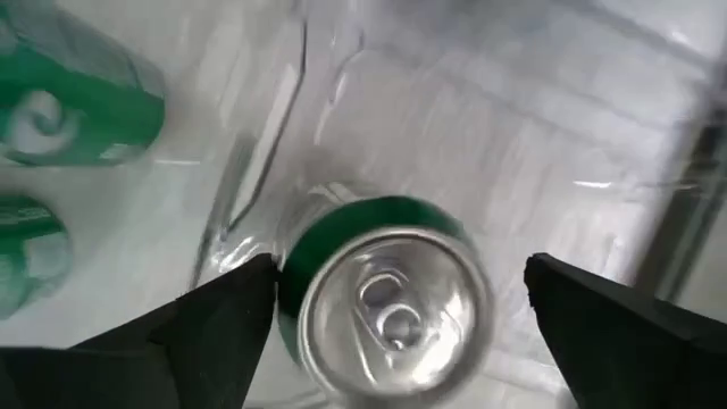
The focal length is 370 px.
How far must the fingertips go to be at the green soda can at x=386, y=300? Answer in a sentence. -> The separation between the fingertips and the green soda can at x=386, y=300 measures 1.2 cm.
